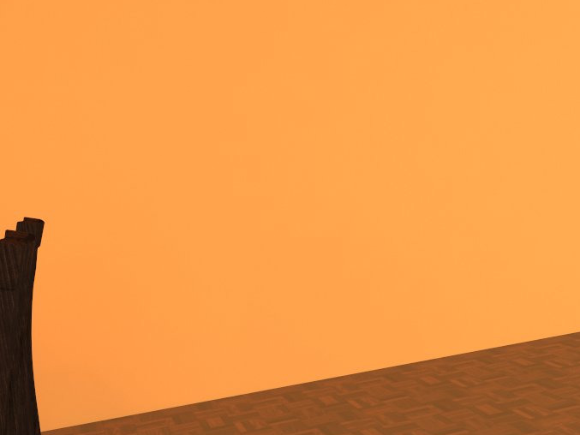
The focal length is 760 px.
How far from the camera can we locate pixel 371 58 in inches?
121

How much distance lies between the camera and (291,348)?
3004 mm

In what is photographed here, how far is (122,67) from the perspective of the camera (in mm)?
2790

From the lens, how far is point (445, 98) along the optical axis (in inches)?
125

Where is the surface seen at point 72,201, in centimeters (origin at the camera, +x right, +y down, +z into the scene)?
(-77, -5, 275)

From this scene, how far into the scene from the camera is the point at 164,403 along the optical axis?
287 centimetres

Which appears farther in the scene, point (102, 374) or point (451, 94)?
point (451, 94)

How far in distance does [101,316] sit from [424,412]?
121 centimetres

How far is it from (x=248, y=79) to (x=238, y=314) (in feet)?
2.96

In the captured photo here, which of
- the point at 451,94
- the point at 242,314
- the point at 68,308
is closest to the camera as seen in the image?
the point at 68,308

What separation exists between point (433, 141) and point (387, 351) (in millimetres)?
894

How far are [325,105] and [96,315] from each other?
3.88 feet

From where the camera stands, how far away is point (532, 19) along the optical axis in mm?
3272

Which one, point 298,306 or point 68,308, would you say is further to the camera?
point 298,306

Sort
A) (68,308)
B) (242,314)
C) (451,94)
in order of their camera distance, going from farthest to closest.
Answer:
(451,94), (242,314), (68,308)

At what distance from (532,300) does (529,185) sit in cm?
51

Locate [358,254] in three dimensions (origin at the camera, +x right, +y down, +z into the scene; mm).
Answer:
(279, 152, 3074)

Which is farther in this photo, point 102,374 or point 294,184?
point 294,184

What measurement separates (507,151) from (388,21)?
0.76 meters

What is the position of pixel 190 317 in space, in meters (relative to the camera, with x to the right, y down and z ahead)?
(-0.38, 0.38, 2.89)

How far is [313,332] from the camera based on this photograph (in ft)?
9.94

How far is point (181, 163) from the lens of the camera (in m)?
2.86

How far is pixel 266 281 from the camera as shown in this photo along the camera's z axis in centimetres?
297
